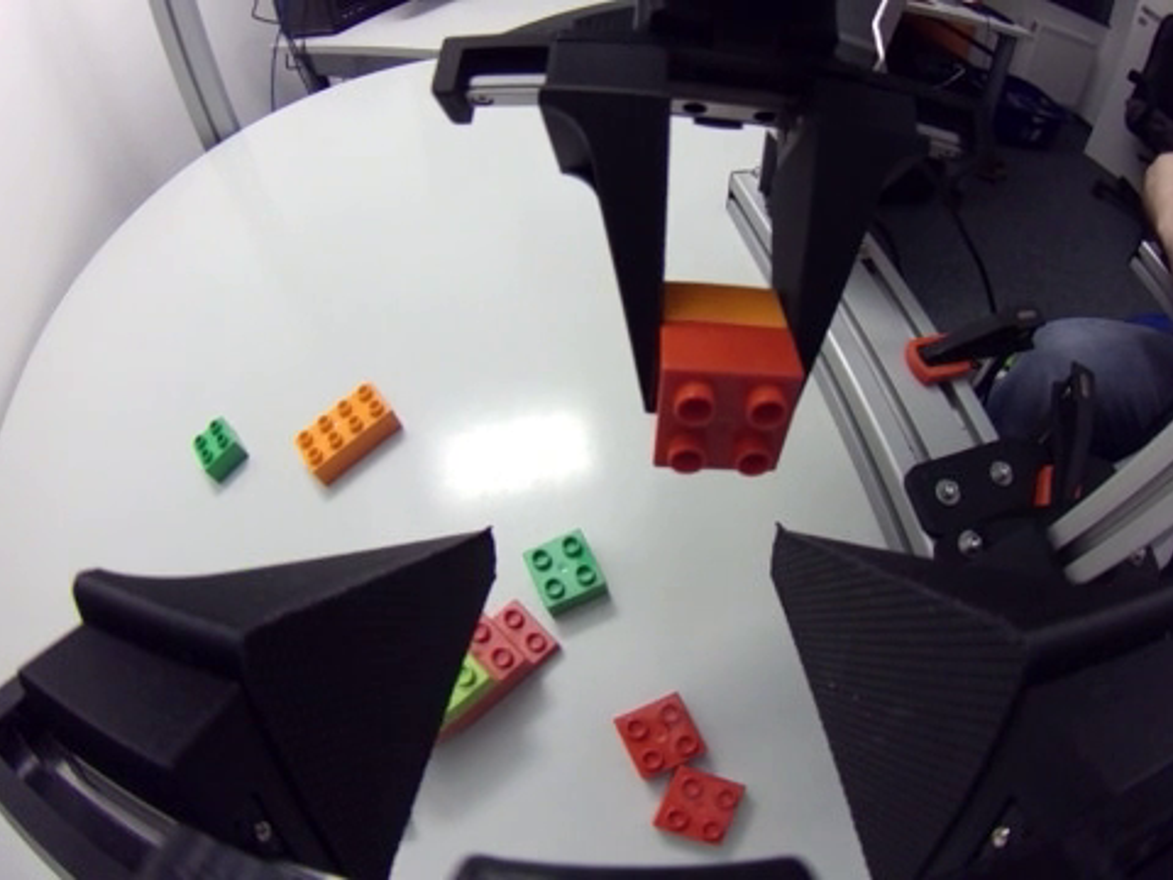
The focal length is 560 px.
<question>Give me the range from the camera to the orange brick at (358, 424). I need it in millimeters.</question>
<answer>300</answer>
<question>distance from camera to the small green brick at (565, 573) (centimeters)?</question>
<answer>25.3</answer>
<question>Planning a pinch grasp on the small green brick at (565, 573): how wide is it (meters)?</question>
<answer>0.031</answer>
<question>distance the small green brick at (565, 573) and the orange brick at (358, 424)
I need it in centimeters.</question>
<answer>15.3</answer>
